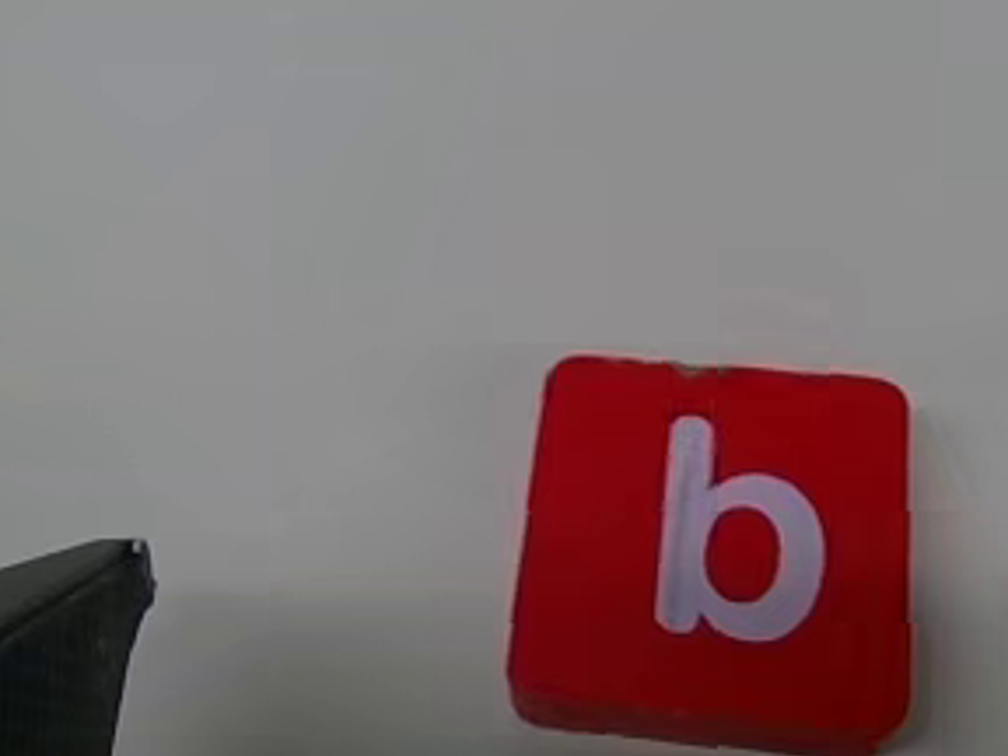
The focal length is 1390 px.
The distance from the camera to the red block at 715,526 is 11.8 cm.
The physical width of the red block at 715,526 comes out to 3.2 cm.
